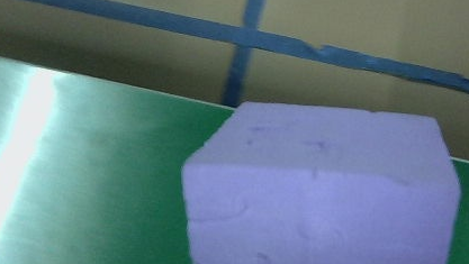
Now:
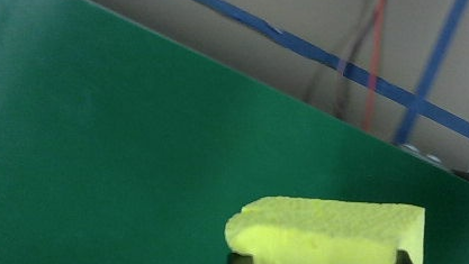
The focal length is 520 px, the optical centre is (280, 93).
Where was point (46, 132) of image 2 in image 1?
out of view
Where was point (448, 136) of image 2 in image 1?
out of view
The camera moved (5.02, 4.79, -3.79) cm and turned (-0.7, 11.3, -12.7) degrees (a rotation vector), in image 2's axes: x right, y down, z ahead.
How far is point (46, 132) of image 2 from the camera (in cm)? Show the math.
In image 1: out of view, so can't triangulate
Depth ≈ 24.6 cm
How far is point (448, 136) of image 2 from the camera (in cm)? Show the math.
In image 1: out of view, so can't triangulate
Depth ≈ 35.4 cm
